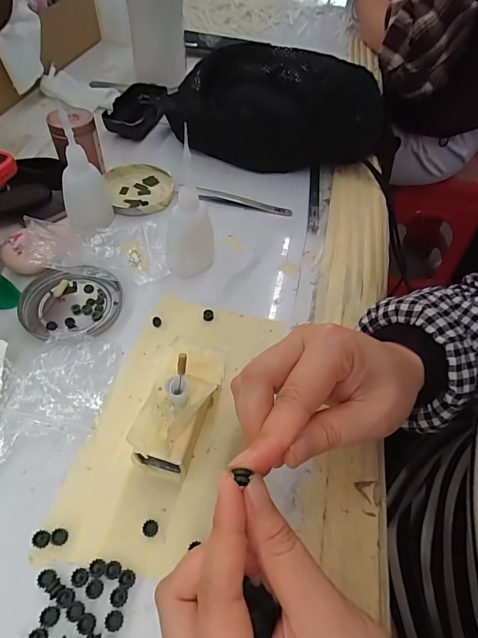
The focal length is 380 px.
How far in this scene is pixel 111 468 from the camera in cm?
24.6

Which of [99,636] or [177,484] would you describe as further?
[177,484]

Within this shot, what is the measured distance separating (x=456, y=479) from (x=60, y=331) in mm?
323

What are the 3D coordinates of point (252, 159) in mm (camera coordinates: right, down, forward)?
(16, -185, 447)

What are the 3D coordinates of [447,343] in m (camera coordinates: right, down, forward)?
(0.137, 0.016, 0.251)

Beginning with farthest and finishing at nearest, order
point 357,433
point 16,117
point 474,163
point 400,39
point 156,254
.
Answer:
point 474,163, point 400,39, point 16,117, point 156,254, point 357,433

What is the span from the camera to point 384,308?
284 millimetres

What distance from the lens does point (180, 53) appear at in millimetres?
581

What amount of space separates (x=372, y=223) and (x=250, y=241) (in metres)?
0.134

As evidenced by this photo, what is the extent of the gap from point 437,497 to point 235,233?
0.950 feet

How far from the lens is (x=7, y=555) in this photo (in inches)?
8.49

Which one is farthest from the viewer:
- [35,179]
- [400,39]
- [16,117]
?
[400,39]

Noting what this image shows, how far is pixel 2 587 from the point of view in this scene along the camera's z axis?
0.206m

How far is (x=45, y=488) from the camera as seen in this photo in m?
0.238

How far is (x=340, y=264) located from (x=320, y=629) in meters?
0.282

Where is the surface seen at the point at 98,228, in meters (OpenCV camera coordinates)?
(-0.135, -0.087, 0.368)

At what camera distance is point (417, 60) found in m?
0.674

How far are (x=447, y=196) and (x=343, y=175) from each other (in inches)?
31.34

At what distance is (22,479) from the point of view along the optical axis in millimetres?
240

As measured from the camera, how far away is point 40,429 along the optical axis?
250mm

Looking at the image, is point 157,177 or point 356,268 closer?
point 356,268

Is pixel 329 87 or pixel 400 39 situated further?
pixel 400 39

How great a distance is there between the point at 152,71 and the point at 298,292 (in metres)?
0.505
